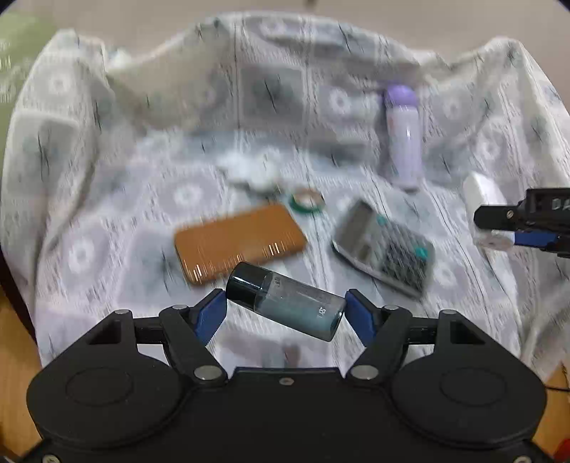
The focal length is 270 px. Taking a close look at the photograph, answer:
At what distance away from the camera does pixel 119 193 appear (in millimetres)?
322

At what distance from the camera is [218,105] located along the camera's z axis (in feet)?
1.365

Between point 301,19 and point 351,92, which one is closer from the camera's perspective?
point 301,19

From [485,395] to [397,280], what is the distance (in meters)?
0.270

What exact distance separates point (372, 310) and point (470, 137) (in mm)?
516

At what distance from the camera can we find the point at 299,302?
0.130m

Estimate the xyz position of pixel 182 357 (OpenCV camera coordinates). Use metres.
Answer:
(-0.028, 0.034, 0.063)

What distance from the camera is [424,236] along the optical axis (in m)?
0.367

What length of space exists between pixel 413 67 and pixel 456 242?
0.314 m

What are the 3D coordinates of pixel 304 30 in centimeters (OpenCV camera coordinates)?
(2.9, -32.3, 33.6)

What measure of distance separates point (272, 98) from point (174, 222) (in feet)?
0.835

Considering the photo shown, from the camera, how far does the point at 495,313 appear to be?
0.913 ft

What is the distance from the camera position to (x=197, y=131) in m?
0.454

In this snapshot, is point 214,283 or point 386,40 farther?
point 386,40

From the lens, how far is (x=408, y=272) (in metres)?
0.304

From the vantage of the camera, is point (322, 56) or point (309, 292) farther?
point (322, 56)

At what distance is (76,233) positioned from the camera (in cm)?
26.1

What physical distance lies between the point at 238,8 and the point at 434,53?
1.195ft

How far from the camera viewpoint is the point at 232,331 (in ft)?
0.766

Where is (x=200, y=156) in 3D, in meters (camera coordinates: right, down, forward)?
(-0.145, -0.127, 0.420)

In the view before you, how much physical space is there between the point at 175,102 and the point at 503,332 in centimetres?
64.4

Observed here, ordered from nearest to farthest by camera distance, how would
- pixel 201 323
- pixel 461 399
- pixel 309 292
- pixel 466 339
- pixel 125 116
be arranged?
pixel 461 399 < pixel 466 339 < pixel 201 323 < pixel 309 292 < pixel 125 116

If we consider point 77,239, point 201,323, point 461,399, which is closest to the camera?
point 461,399
